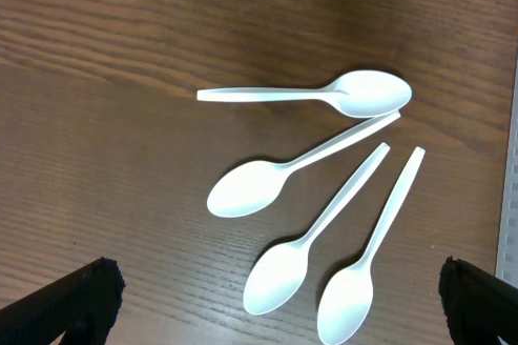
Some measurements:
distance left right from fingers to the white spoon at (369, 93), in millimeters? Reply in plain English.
Looks like 74 millimeters to the right.

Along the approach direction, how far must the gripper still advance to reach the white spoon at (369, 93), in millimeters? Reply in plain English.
194 millimeters in the pointing direction.

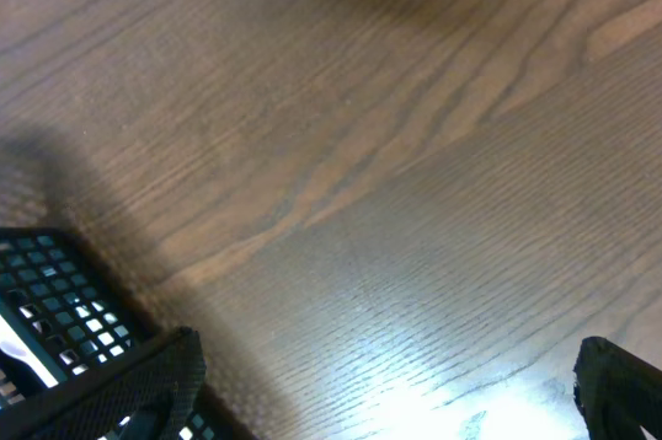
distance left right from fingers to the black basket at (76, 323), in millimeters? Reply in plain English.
Looks like 206 millimeters to the left.

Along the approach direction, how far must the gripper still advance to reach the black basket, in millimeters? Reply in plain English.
136 millimeters in the pointing direction.

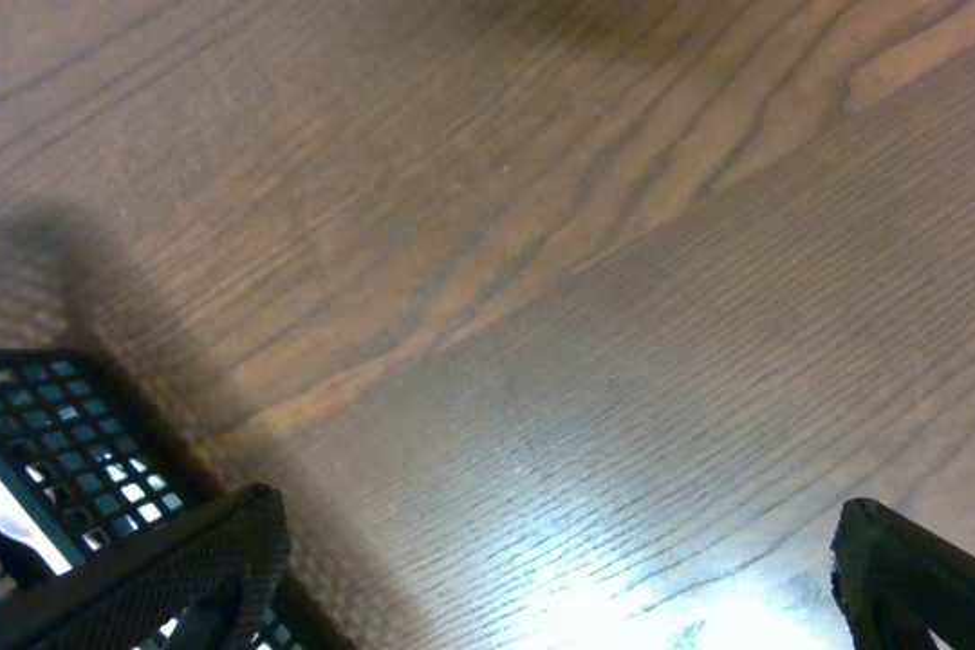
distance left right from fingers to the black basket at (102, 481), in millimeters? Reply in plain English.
Looks like 208 millimeters to the left.

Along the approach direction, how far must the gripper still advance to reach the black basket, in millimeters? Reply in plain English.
137 millimeters in the pointing direction.

